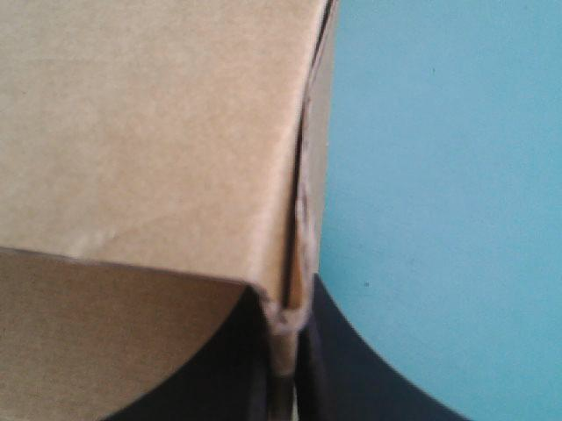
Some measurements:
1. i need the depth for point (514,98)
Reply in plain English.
32.8 cm, roughly.
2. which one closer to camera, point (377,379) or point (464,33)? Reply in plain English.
Going with point (377,379).
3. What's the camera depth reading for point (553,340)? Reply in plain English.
Roughly 30.6 cm from the viewpoint.
